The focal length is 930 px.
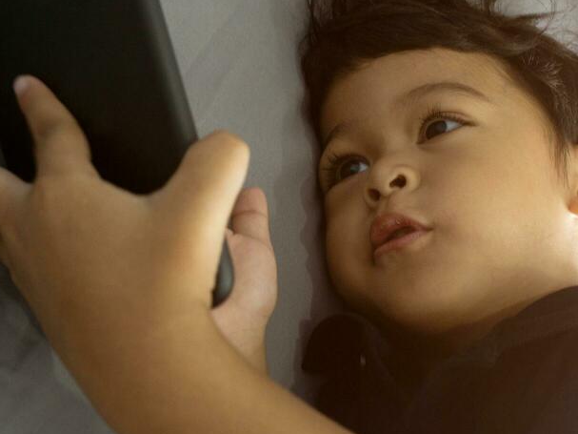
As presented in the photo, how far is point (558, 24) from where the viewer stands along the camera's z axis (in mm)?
868

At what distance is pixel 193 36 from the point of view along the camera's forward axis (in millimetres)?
573

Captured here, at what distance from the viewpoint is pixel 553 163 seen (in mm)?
711

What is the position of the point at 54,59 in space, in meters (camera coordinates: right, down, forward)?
(-0.11, -0.07, 0.44)

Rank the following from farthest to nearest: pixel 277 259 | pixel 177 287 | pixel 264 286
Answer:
pixel 277 259 → pixel 264 286 → pixel 177 287

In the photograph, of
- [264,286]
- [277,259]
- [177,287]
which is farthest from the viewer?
[277,259]

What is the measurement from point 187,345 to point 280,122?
292 mm

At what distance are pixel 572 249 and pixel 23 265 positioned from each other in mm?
442

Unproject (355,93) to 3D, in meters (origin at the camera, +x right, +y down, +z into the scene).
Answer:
(0.05, -0.09, 0.70)

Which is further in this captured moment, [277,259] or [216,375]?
[277,259]

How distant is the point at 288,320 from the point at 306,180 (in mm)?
113

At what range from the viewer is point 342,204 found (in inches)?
26.3

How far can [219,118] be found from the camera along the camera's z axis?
58 centimetres

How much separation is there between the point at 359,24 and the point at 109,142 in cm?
34

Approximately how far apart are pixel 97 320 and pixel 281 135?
29 centimetres

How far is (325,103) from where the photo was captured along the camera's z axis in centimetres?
72

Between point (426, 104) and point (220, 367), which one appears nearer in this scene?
point (220, 367)

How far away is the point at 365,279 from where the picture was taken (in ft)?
2.13

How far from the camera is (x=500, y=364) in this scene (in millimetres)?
611

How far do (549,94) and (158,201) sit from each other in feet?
1.52

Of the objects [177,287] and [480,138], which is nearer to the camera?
[177,287]

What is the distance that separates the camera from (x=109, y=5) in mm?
415

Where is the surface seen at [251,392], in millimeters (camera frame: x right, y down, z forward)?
(-16, 76, 408)
